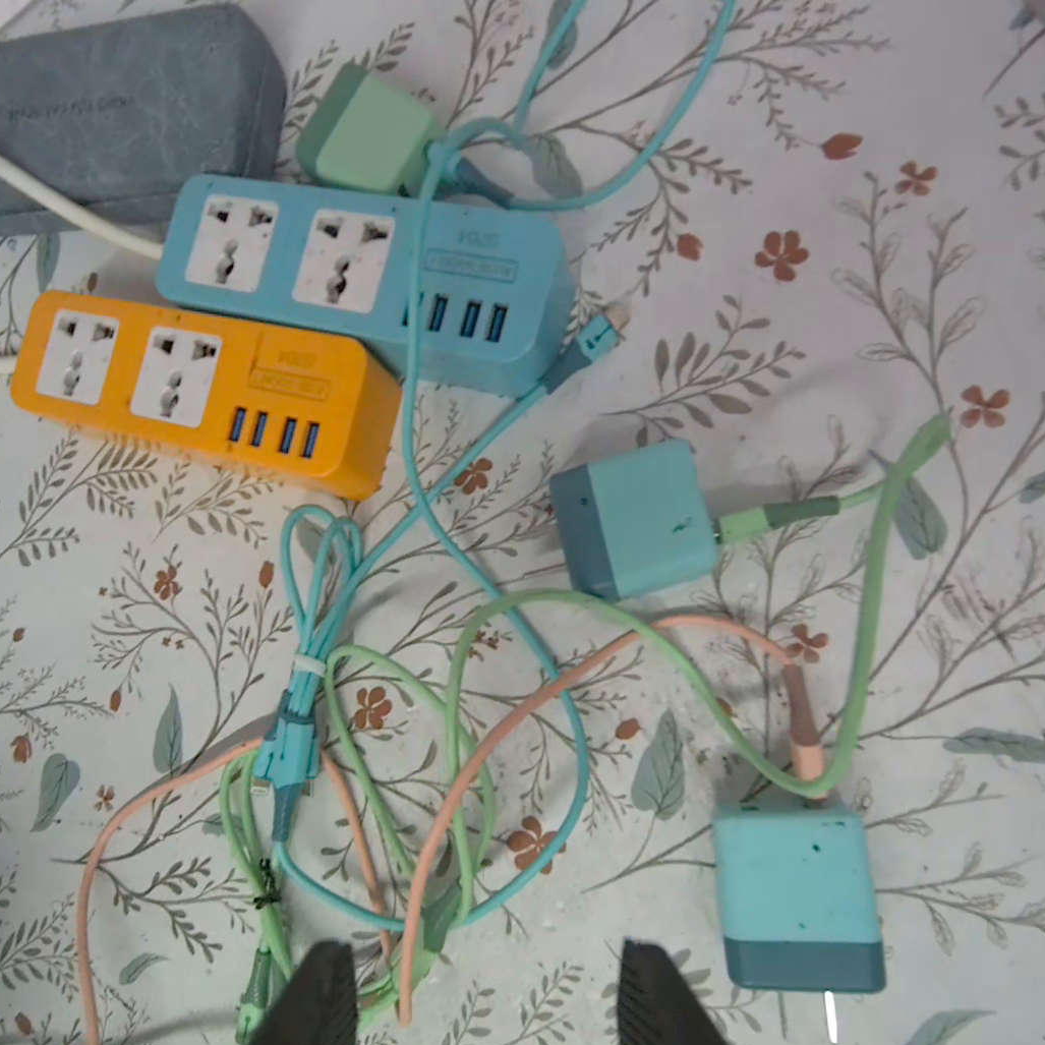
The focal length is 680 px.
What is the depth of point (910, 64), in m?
0.23
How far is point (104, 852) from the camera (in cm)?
28.6
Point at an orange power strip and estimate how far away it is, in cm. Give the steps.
Pixel: (280, 400)
Opposite edges: (190, 451), (226, 317)
Size in pixels = sqrt((226 - 190)**2 + (451 - 317)**2) = 139 px
Real size ~ 5.0 cm
Distance = focal length * real size / size in pixels = 680 * 5.0 / 139 = 24.5 cm
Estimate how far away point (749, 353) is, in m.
0.24
